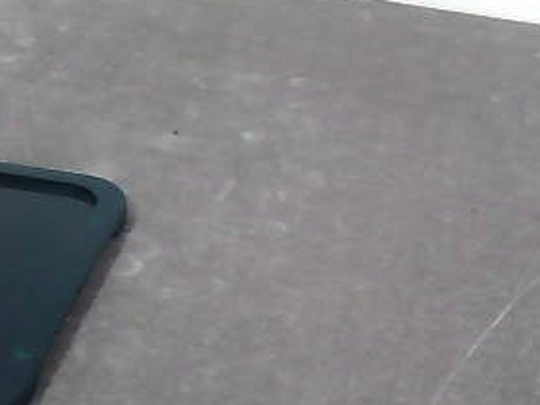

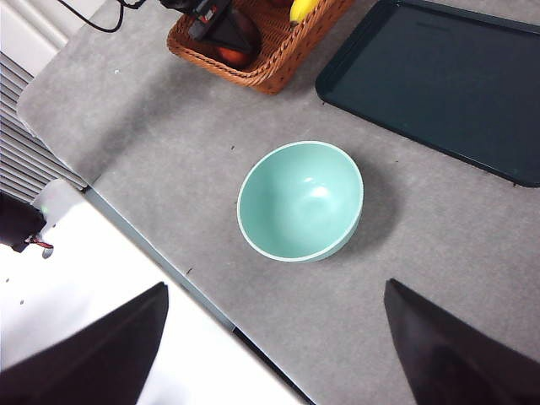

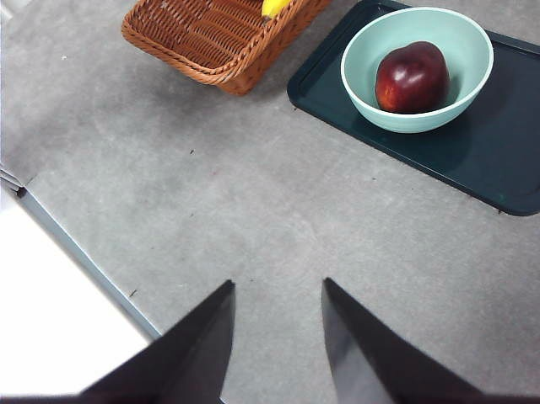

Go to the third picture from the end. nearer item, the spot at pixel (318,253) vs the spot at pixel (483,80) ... spot at pixel (318,253)
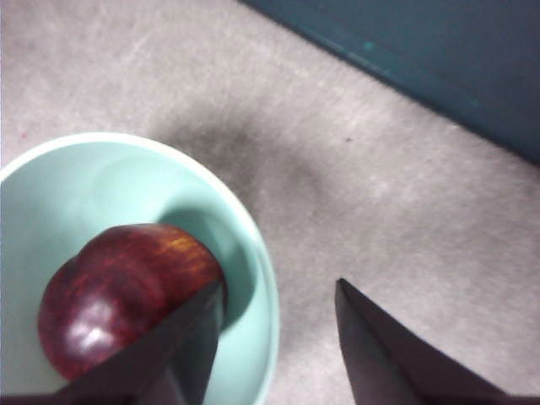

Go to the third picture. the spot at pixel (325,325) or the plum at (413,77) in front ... spot at pixel (325,325)
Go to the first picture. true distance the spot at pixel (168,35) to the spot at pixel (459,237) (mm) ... 268
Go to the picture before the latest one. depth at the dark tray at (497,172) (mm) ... 315
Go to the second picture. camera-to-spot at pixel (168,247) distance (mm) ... 442
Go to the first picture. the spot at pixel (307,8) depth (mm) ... 666
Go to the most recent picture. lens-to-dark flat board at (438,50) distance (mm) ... 156
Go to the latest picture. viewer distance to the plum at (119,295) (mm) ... 116
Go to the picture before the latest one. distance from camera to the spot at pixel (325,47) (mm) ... 425
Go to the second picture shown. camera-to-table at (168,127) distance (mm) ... 526
